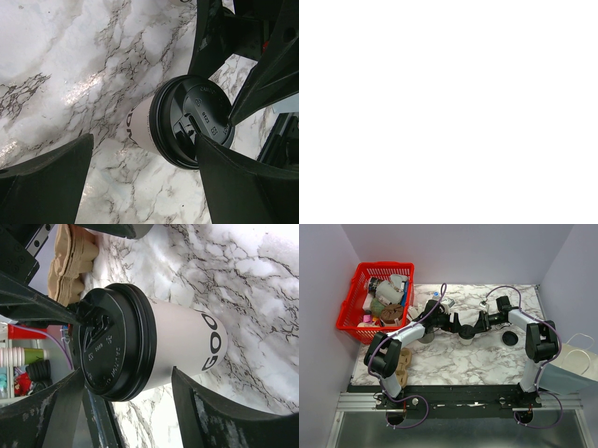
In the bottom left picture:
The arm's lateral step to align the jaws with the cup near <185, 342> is four centimetres right.
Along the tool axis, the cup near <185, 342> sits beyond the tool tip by two centimetres.
